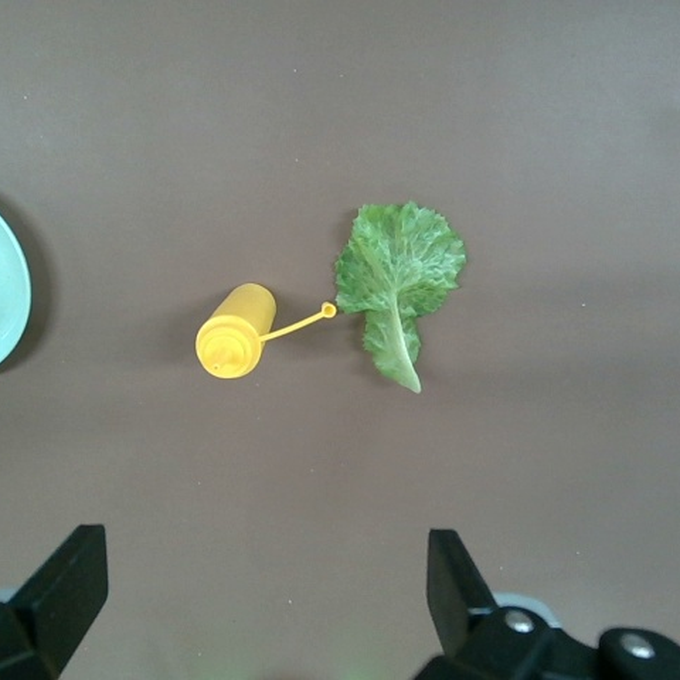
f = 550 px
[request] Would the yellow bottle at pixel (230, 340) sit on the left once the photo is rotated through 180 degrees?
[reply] no
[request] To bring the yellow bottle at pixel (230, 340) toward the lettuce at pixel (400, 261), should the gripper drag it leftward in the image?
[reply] no
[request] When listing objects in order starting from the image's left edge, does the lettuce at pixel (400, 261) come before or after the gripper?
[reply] after
